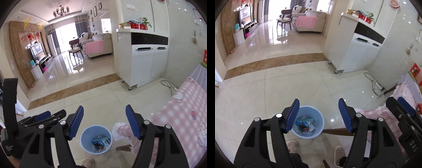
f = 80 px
From point 342,78 to the pale tiled floor located at 292,90 it is 743 millimeters.
The 3D distance between point 295,86 and point 342,145 comes to 842 millimeters.
Point 311,146 has a depth from the camera of 537 millimeters.
Measured from the camera, the closer of the pale tiled floor located at 292,90 and point 342,145 is point 342,145.
The actual distance between point 316,36 and point 311,146 is close to 2452 millimeters.
